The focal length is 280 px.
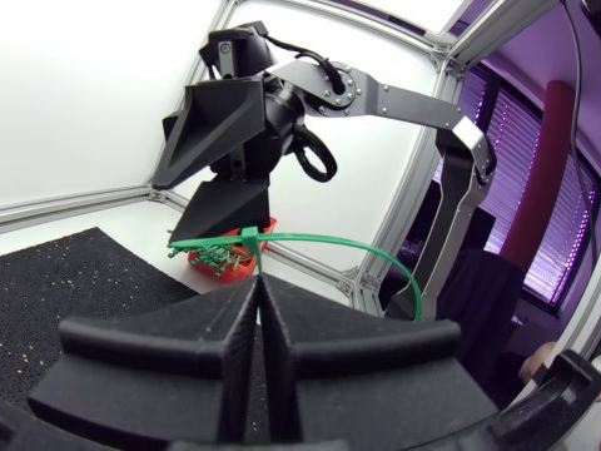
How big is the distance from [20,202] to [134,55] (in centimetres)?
42.7

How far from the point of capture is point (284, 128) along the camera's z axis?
0.210m

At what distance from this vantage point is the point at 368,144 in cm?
77.0

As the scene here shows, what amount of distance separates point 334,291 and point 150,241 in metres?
0.501

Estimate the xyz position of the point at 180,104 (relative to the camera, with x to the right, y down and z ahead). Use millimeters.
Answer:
(-364, -375, 767)

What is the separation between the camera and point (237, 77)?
0.156 metres

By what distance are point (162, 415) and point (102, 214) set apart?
28.23 inches

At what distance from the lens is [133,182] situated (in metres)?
0.736

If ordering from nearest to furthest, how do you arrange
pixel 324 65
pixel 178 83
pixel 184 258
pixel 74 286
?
pixel 324 65 < pixel 74 286 < pixel 184 258 < pixel 178 83

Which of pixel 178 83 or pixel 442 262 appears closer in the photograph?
pixel 442 262

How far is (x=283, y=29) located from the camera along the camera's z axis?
0.717 metres

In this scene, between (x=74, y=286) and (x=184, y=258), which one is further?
(x=184, y=258)

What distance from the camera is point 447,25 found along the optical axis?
1.770ft

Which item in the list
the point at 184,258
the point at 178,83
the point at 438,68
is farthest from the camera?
the point at 178,83

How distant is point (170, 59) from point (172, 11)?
0.146m

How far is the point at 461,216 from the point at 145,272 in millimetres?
511

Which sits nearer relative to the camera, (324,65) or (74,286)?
(324,65)

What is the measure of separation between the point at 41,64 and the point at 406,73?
0.894 metres

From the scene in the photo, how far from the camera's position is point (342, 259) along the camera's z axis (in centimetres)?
84.2

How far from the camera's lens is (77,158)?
0.479m

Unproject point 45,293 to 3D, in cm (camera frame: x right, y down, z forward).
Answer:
(-34.3, 10.5, 26.6)

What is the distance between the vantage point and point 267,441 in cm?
25.9

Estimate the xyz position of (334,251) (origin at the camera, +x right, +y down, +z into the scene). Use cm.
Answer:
(10.3, 7.6, 83.9)
